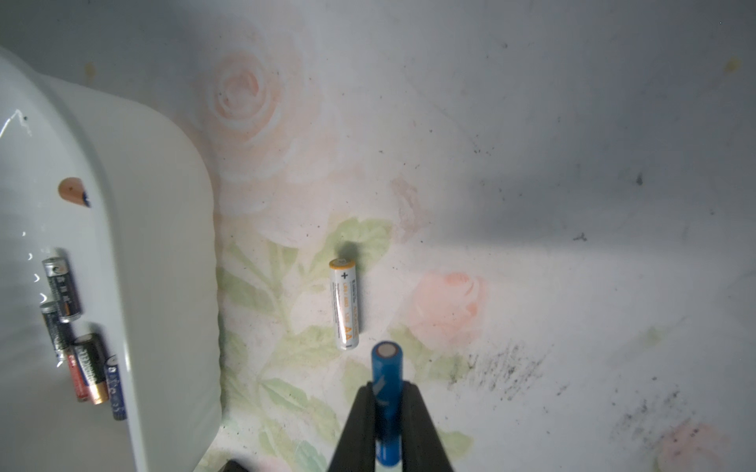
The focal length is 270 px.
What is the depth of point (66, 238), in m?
0.178
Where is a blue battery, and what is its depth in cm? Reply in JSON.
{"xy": [387, 351], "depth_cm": 8.7}
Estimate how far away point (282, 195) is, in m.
0.147
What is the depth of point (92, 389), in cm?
19.8
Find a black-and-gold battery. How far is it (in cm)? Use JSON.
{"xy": [88, 346], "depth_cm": 19.1}
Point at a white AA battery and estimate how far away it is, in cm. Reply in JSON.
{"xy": [342, 266], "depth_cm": 14.0}
